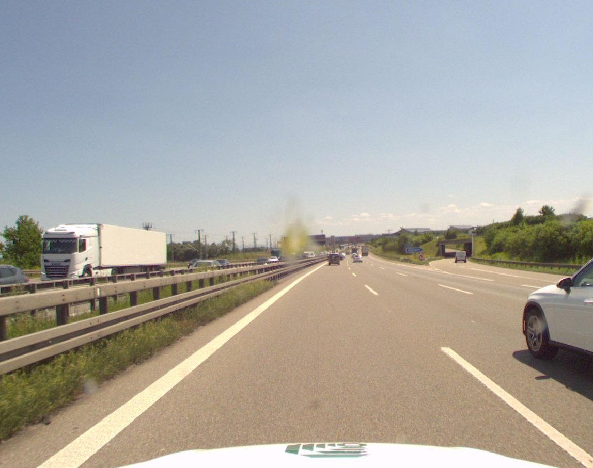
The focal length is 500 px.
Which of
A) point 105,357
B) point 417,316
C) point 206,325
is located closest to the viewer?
point 105,357

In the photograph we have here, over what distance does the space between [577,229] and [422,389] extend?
47.5 metres

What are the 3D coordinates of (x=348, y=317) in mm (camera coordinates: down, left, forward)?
(2071, -1322, 12342)

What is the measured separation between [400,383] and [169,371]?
305 centimetres

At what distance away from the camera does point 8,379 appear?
4.54 meters

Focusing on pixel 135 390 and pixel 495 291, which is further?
pixel 495 291

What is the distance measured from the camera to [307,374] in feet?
21.1

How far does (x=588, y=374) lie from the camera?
5.75 meters

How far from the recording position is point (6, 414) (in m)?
4.31

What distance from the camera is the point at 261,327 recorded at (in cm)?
1079

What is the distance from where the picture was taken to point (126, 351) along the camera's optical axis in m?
6.94

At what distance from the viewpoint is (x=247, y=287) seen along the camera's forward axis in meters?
17.7

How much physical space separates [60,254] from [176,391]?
30.8 meters

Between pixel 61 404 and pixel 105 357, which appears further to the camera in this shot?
pixel 105 357

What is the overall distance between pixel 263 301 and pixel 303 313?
4.10 meters

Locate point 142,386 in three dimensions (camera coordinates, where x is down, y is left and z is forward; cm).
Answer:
(178, 180, 589)

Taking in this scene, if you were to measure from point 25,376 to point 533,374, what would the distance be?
19.0 ft

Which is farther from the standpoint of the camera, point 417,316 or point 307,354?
point 417,316

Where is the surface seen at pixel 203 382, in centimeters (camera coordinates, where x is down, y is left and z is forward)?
(180, 113, 609)

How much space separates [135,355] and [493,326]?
7171 mm

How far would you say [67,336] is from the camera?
6.34 m

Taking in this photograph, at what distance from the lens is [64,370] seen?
17.5 ft

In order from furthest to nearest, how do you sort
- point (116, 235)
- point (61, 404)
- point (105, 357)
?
1. point (116, 235)
2. point (105, 357)
3. point (61, 404)
